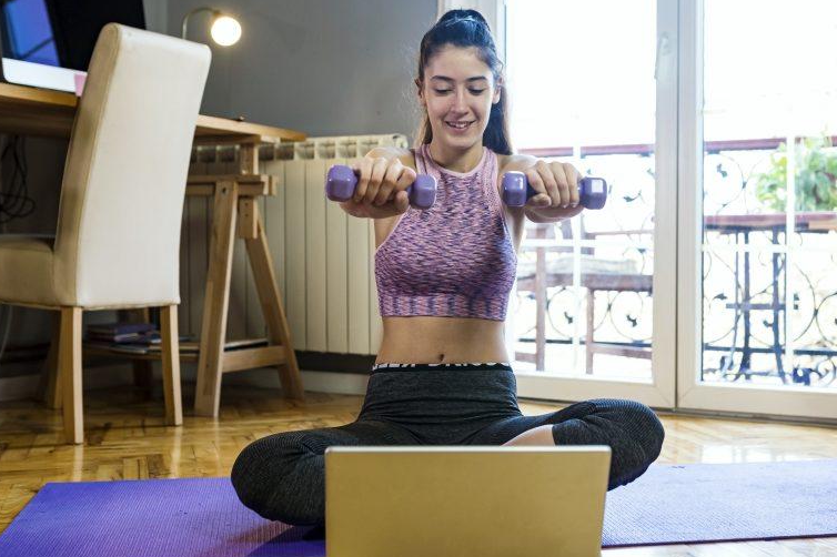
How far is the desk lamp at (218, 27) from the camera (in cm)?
312.1
